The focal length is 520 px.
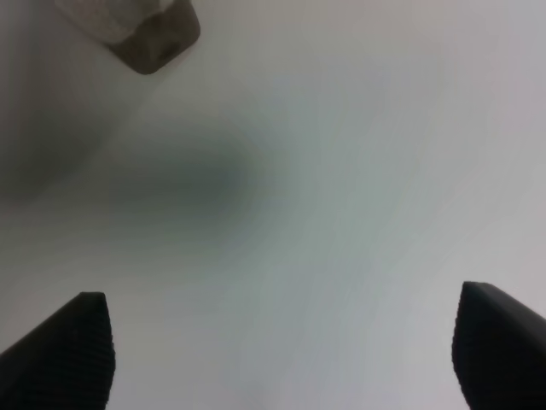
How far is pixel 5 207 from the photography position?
0.787 ft

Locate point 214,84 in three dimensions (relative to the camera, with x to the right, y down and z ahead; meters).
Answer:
(-0.028, -0.057, 0.244)

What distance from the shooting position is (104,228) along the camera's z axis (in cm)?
24.0

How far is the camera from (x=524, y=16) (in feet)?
0.818

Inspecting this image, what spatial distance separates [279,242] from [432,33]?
4.81 inches

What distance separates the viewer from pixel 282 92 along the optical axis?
24.5 centimetres

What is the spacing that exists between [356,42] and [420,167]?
0.067 metres

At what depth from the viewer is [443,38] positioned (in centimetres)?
24.8

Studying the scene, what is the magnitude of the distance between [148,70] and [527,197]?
0.185 meters

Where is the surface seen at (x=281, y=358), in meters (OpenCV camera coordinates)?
(0.003, 0.070, 0.239)

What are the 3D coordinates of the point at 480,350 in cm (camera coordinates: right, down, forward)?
(4.0, 2.9, 10.3)

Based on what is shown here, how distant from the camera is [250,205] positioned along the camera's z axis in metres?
0.242

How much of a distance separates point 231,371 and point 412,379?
0.083 metres

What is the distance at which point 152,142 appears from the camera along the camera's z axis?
0.796 ft

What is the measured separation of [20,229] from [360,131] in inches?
6.43

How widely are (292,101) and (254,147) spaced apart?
0.028 m

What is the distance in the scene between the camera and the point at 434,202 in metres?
0.244

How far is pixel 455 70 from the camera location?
24.7cm
